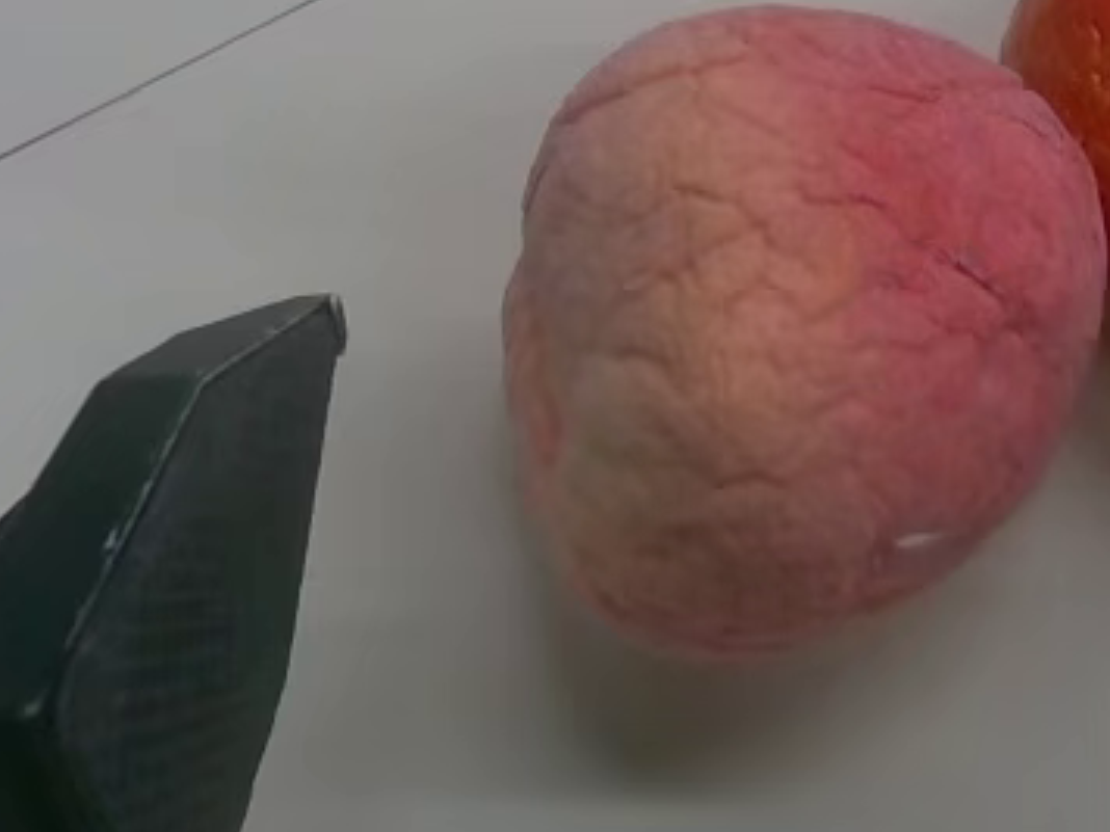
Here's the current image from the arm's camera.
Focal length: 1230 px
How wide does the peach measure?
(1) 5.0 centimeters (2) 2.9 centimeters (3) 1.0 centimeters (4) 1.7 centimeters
1
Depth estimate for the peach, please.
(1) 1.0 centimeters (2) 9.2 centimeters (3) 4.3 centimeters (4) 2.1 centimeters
2
